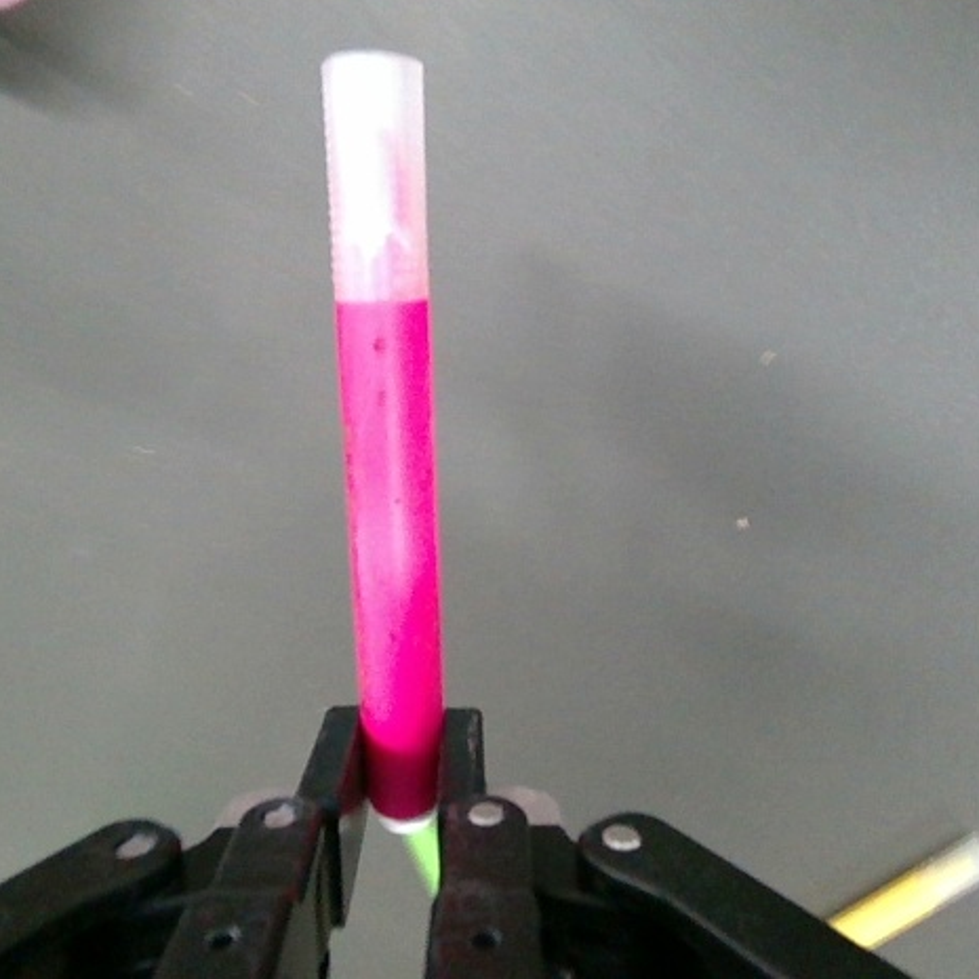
Q1. Do you know how wide the pink marker at pixel (373,89) is? Reply in plain English.
A1. I'd say 1.4 centimetres.

Q2. How far off is the pink marker at pixel (373,89) from whoever took this picture? Reply in plain English.
A2. 11.7 centimetres or so.

Q3. Could you tell me how long the pink marker at pixel (373,89) is in the real world? Reply in plain English.
A3. Probably 12.5 centimetres.

